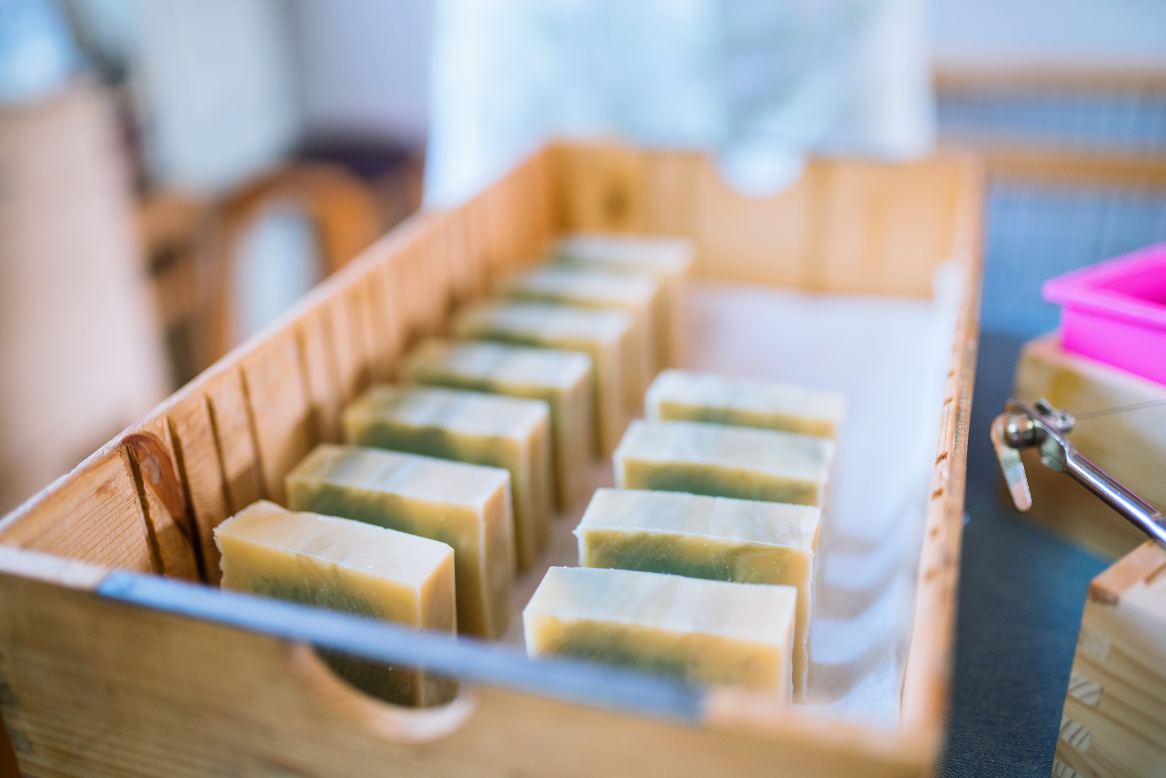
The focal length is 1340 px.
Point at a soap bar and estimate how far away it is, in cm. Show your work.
Pixel: (667, 625)
Opposite edges: (523, 611), (790, 641)
Apparent size = √((790 − 523)² + (641 − 611)²) = 269 px
Actual size ≈ 7.6 cm
Depth = focal length × actual size / apparent size = 1340 × 7.6 / 269 = 37.9 cm
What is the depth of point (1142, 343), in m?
0.464
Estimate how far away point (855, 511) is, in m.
0.530
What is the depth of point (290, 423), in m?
0.487
